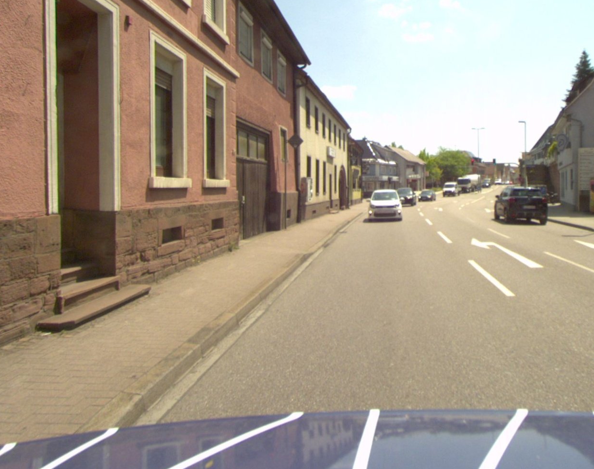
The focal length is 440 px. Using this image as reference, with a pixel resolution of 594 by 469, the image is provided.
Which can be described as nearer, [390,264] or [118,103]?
[118,103]

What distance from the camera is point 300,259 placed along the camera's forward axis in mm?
9838

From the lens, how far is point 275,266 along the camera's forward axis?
29.7 feet

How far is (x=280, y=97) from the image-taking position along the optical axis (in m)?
15.5

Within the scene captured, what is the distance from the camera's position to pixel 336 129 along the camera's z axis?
27.7m

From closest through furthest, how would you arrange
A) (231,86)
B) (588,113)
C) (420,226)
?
(231,86) → (420,226) → (588,113)

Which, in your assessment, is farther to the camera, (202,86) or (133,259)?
(202,86)

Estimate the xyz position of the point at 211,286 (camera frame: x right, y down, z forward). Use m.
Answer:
(-1.28, 0.79, 7.45)

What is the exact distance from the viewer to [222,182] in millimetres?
9855

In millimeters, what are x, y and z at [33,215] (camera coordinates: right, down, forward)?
(-2473, -220, 4767)

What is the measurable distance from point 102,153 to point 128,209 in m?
0.86

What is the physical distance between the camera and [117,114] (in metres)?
5.97

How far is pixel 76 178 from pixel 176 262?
2.28m

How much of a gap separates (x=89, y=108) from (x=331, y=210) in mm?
20359

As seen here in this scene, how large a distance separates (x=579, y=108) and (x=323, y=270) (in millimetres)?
20813

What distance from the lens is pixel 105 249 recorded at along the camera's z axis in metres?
5.95

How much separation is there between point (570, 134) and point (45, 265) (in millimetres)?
26381

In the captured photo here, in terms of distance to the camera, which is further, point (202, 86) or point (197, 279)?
point (202, 86)

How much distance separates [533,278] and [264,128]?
924 centimetres

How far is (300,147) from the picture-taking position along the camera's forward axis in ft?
48.7

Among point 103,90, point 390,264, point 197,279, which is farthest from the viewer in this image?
point 390,264

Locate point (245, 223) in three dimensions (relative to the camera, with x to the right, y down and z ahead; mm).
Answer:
(-1288, -363, 12565)

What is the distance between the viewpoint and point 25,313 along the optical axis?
4.72m
